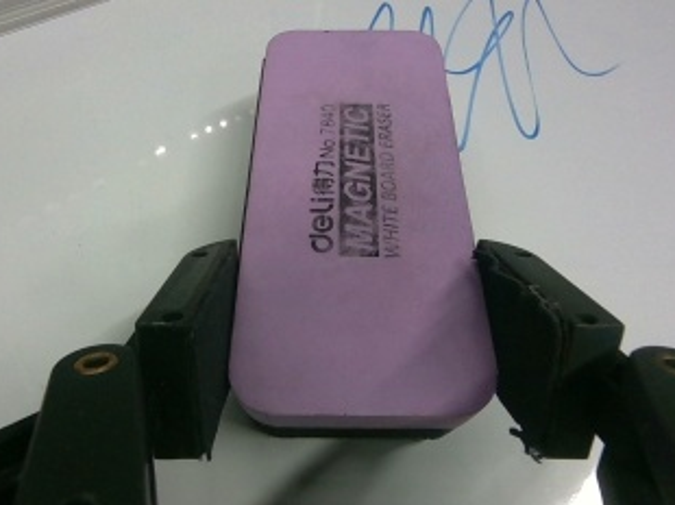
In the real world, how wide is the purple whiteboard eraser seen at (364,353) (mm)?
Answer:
Best guess: 44 mm.
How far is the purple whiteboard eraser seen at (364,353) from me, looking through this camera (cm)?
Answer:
The depth is 8.0 cm.
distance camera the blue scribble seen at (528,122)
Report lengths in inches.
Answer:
About 6.8 in from the camera.
